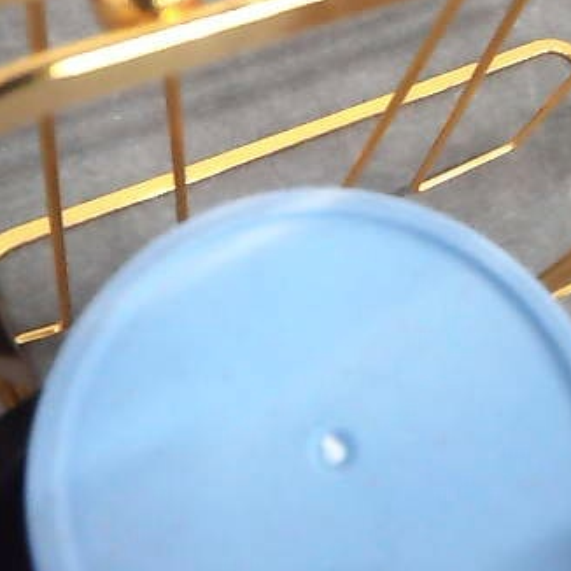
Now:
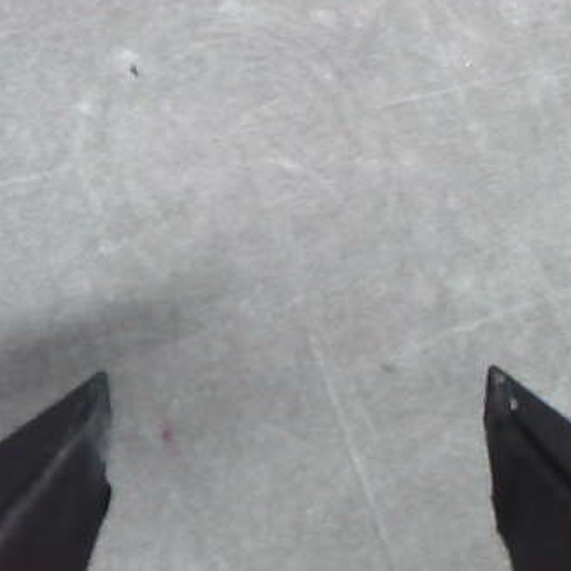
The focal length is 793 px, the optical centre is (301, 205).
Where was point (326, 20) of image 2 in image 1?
out of view
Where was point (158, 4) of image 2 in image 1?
out of view
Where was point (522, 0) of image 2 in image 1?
out of view
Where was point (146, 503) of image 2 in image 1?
out of view
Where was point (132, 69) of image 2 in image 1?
out of view
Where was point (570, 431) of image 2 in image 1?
on the gripper
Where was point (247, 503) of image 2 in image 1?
out of view
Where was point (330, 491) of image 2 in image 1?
out of view
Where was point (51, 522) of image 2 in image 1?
on the gripper
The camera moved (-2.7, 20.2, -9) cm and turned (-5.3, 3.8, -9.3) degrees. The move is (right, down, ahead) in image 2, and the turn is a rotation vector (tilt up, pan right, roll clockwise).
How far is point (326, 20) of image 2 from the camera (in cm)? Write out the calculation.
In image 1: out of view, so can't triangulate
Depth by eye ≈ 28.2 cm
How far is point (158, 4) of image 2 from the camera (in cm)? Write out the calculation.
In image 1: out of view, so can't triangulate
Depth by eye ≈ 26.4 cm
